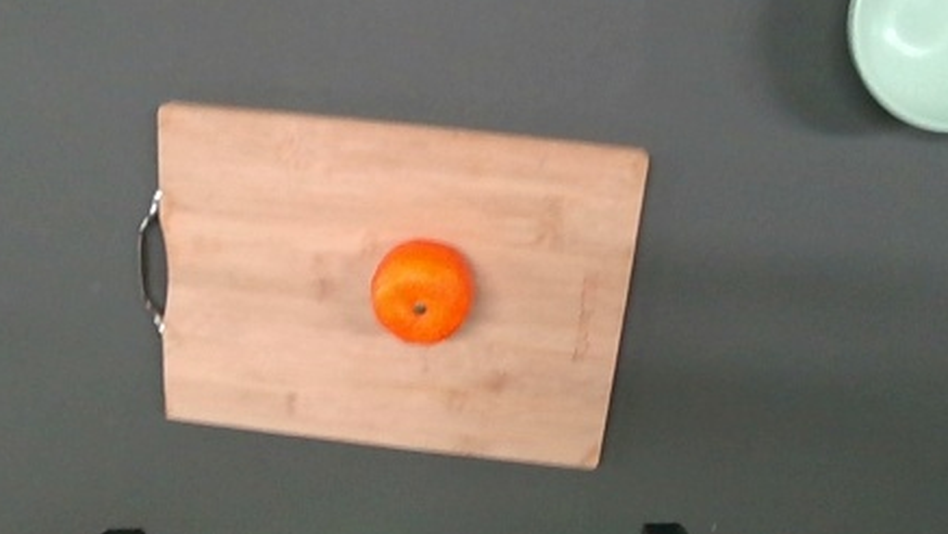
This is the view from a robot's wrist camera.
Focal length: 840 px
Any idea how wide the wooden cutting board near (x=283, y=205) is?
12.8 inches.
need width of the orange near (x=424, y=281)
2.5 inches.
What's the spatial distance between the orange near (x=424, y=281) and the wooden cutting board near (x=283, y=205)?
4.8 inches.
